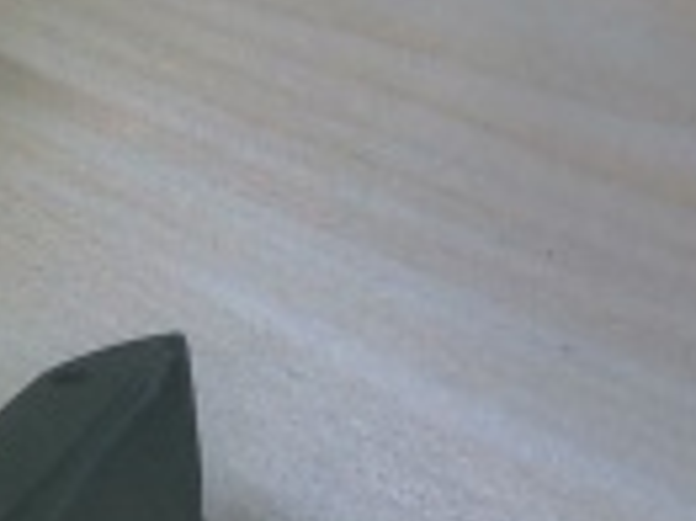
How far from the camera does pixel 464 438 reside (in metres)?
0.108

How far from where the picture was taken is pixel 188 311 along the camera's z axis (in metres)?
0.120

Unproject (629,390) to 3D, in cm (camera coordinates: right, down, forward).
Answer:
(2.7, 1.2, 10.7)

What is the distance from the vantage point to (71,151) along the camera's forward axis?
13.3 cm

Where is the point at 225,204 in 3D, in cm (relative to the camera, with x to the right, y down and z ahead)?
(-1.2, -0.6, 12.6)

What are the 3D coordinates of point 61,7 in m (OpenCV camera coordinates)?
(-0.033, -0.029, 0.145)

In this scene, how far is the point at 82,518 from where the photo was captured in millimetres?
73

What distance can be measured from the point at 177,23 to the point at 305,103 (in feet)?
0.066

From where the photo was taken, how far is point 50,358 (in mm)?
119

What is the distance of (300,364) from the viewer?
0.376ft

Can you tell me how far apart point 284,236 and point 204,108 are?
20mm

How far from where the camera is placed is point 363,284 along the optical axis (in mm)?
119

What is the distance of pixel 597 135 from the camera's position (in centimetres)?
12.4

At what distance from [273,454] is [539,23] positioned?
5.9 centimetres

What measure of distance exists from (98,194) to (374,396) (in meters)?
0.039

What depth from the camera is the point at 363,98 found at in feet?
0.431
